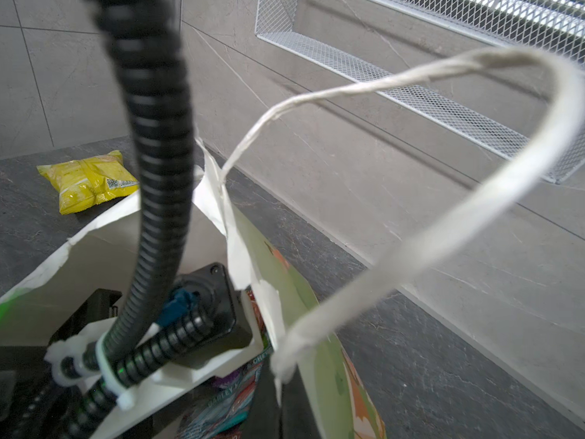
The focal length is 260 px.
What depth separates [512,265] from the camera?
432mm

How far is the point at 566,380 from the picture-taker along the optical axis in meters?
0.450

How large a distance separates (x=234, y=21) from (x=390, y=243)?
0.538 metres

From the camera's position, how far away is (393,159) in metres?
0.471

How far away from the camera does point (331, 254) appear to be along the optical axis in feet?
1.728

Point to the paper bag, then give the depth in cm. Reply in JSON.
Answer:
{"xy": [107, 243], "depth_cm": 16.0}

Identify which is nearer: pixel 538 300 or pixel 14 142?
pixel 538 300

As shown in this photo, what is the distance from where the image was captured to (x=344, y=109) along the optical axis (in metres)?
0.485

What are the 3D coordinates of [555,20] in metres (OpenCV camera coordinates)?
(0.284, -0.202, 0.295)

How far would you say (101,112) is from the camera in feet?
1.989

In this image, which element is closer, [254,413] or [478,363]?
[254,413]

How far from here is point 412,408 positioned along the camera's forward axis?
14.39 inches

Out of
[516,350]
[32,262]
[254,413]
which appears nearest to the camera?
[254,413]

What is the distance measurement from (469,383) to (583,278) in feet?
0.701

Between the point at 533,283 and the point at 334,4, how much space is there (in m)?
0.525

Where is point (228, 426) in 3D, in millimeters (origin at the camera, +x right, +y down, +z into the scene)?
(-50, 148, 198)

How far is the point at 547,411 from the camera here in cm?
42.9

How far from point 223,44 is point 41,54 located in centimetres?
34.4
